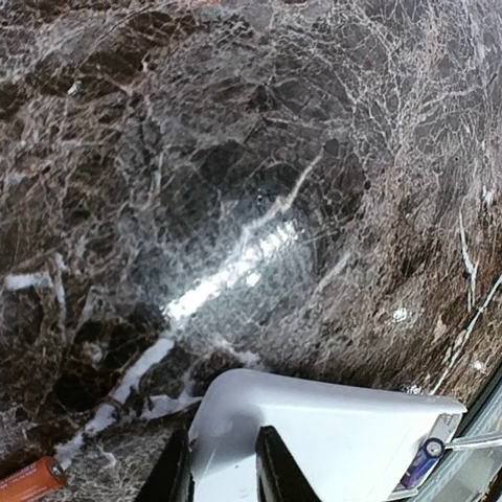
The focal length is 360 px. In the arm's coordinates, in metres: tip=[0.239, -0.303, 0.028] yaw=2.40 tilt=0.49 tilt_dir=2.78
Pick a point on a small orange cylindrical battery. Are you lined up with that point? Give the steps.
Small orange cylindrical battery: at (43, 476)
Spot straight below the gripper: (225, 442)
Error right in the image ≈ -0.053 m
Error up in the image ≈ -0.004 m
Image right, in the arm's axes = (cos(yaw), sin(yaw)) = (cos(2.40), sin(2.40)) = (-0.737, 0.675)
Image up, in the arm's axes = (-sin(yaw), cos(yaw)) = (-0.675, -0.737)
Move = error right × image right + error up × image up = -0.053 × (-0.737, 0.675) + (-0.004) × (-0.675, -0.737) = (0.042, -0.033) m
New position = tip + move = (0.239, -0.303) + (0.042, -0.033) = (0.281, -0.336) m
Distance to move = √(0.042² + (-0.033)²) = 0.053 m
Lined up (within 0.02 m)? 0.053 ≥ 0.02, so no
